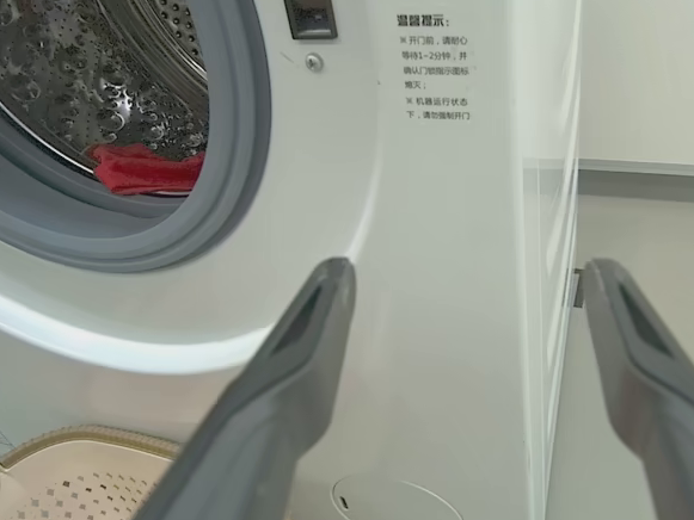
Check whether the distance from the camera to the spot at (34, 20) is below 100 cm. True or false?
=> true
Compute the depth of the washing machine at (447, 152) in camera coordinates.
=> 22.6 cm
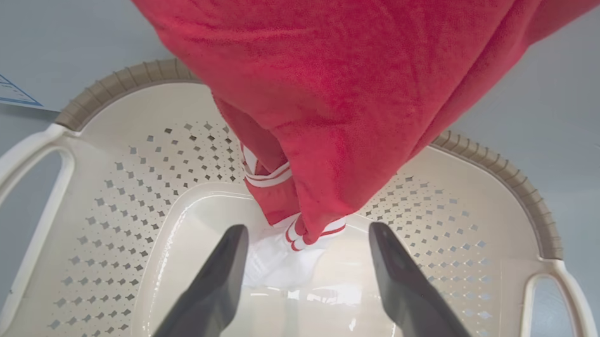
Check whether the distance from the camera to the spot at (137, 24) is below 7.1 cm. True or false?
=> false
Compute the depth of the basket at (108, 88) in camera coordinates.
=> 14.4 cm
